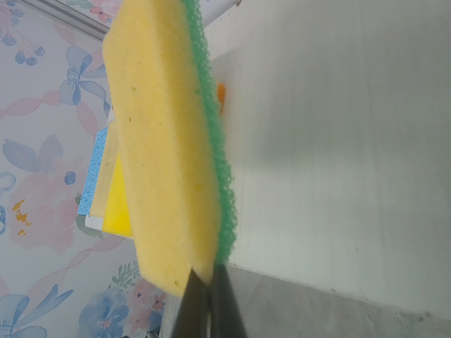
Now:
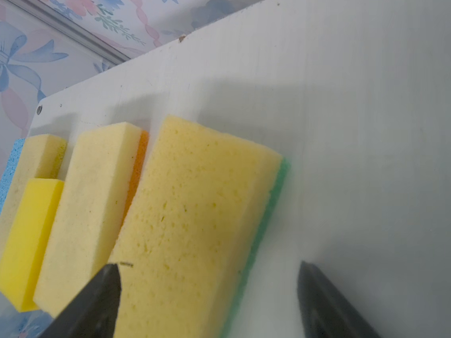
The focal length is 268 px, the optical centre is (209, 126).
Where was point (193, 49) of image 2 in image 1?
[251, 7]
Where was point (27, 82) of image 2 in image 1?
[95, 94]
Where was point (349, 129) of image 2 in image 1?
[404, 10]
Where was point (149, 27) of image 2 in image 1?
hidden
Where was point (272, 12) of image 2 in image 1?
out of view
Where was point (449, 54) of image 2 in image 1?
out of view
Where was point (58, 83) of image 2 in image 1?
hidden
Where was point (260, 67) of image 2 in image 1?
out of view
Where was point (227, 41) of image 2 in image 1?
out of view
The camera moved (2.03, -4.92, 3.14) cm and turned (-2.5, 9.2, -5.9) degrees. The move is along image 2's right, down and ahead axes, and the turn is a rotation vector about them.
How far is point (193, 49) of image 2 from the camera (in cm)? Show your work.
Match in image 1: (251, 7)
Lens distortion: small, but non-square pixels can throw off triangulation
Depth by eye ≈ 18.9 cm
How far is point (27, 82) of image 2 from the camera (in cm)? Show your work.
Match in image 1: (95, 94)
Lens distortion: small
Without the rotation = (95, 94) rotated by (2.5, -9.2, 5.9) degrees = (44, 64)
Parallax in y = 64 - 82 = -18 px
Pixels from centre = 64 - 126 = -62 px
Depth = (focal length * move down - pixels from centre * move ahead) / parallax = (268 * (-4.92) - (-62) * 3.14) / (-18) = (-1318.56 - (-194.68)) / (-18) = -1123.88 / (-18) = 62.4 cm
